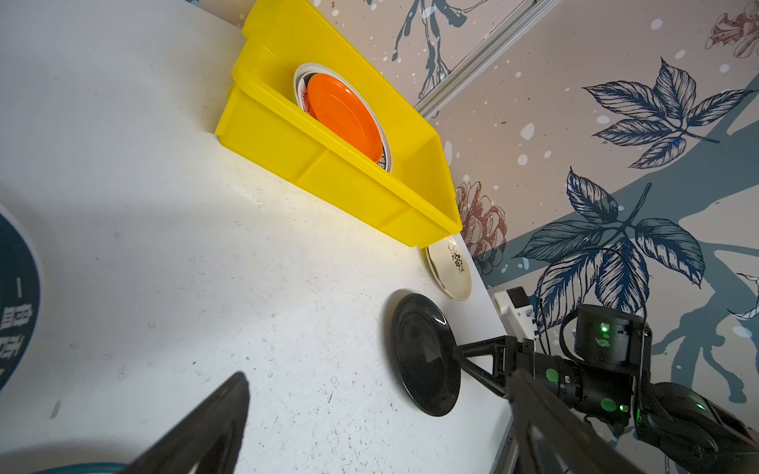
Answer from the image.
1. How far would my fingertips travel in a straight line to get to the yellow plastic bin near 404,201? Tell me briefly.
The distance separating the yellow plastic bin near 404,201 from the fingertips is 11.7 inches.
2. How far would my fingertips travel in a straight line to get to the dark plate near 423,341? Tell me briefly.
The distance separating the dark plate near 423,341 from the fingertips is 12.8 inches.
